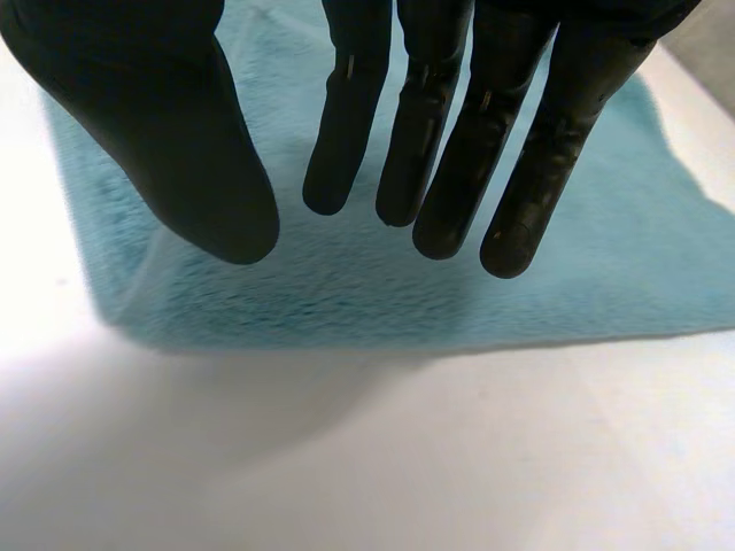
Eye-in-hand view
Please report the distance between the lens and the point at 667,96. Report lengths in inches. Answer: 19.8in
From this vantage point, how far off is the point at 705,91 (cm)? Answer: 57.0cm
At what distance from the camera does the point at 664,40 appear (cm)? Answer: 60.6cm
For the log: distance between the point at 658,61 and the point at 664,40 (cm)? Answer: 7.7cm
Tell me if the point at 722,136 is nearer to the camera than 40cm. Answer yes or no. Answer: no
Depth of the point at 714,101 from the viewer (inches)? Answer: 22.2in
